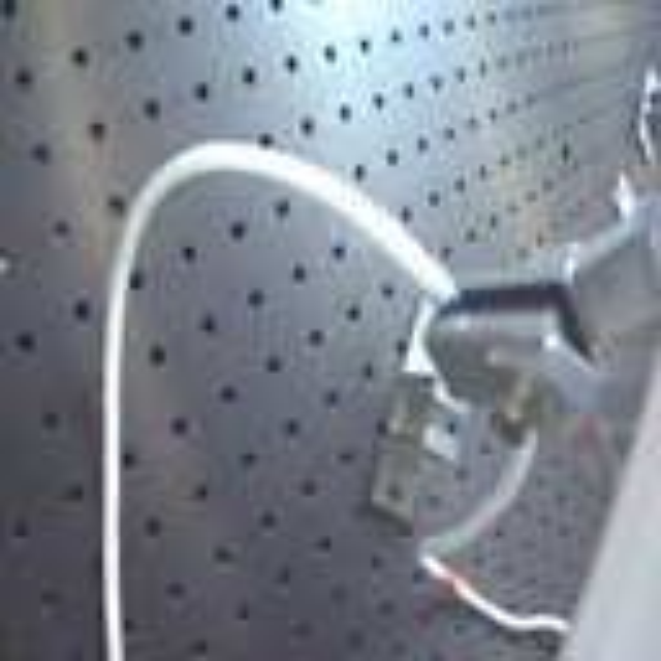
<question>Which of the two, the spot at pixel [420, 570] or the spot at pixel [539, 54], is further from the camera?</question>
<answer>spot at pixel [539, 54]</answer>
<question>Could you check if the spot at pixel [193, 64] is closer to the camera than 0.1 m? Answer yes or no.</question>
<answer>No.</answer>
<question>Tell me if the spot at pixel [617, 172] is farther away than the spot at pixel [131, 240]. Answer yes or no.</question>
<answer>Yes.</answer>
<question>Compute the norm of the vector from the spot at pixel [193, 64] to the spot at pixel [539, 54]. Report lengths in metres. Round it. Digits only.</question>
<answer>0.29</answer>
